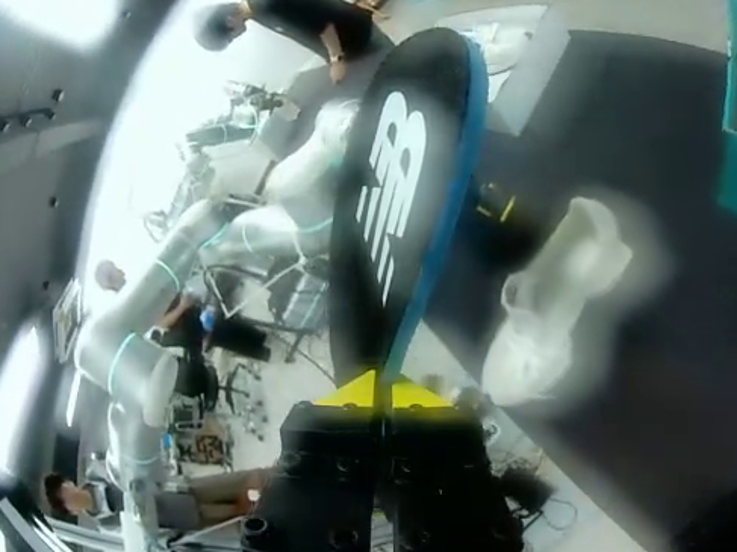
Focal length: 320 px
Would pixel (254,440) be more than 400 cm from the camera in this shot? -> no
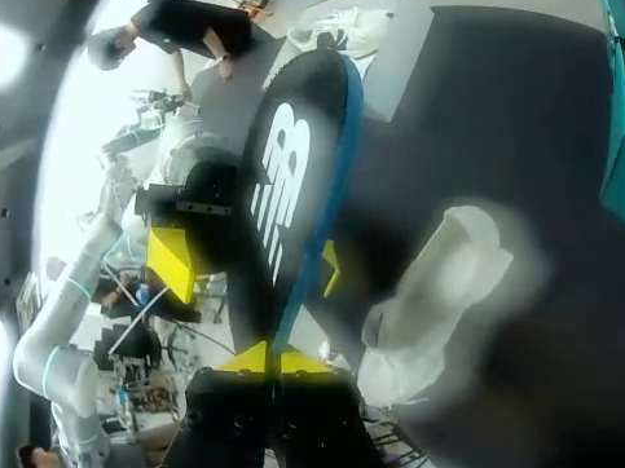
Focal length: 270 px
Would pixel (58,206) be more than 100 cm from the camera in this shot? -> yes
